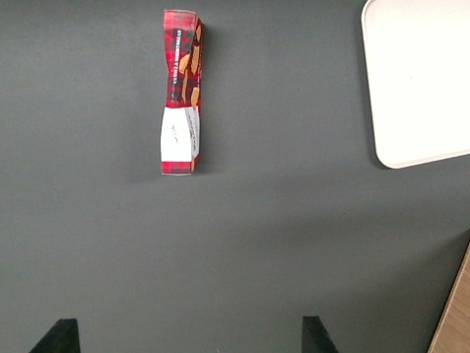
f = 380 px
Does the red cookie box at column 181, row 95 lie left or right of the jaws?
Left.
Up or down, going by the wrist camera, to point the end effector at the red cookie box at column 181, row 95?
Up.
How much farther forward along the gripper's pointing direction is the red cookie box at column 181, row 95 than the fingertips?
Approx. 364 mm.
